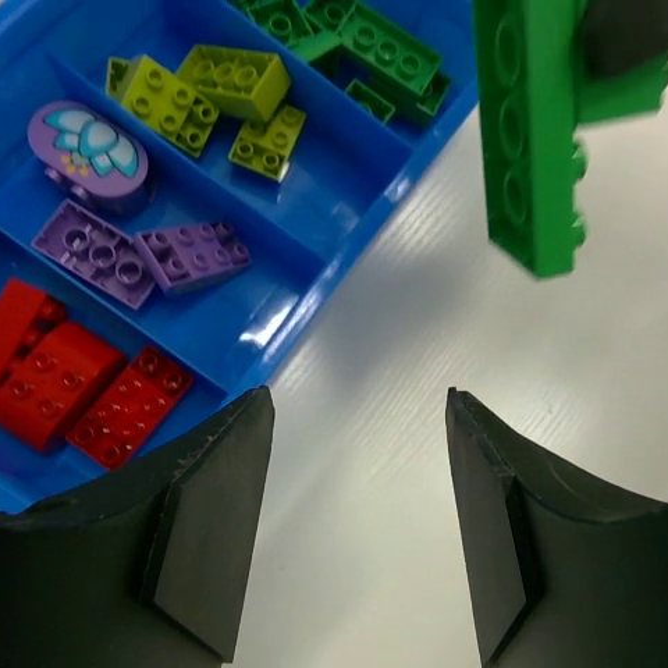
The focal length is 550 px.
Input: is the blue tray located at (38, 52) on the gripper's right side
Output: No.
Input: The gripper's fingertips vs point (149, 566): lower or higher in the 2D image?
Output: Higher.
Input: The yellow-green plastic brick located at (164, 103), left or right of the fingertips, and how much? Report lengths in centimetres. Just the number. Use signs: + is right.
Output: -10.9
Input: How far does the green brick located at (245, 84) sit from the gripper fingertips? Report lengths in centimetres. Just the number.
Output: 22.6
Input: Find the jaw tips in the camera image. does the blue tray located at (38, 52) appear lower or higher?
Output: Higher.
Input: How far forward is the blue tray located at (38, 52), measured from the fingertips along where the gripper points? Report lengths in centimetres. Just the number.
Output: 19.5
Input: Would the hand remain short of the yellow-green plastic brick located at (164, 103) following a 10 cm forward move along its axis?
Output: Yes.
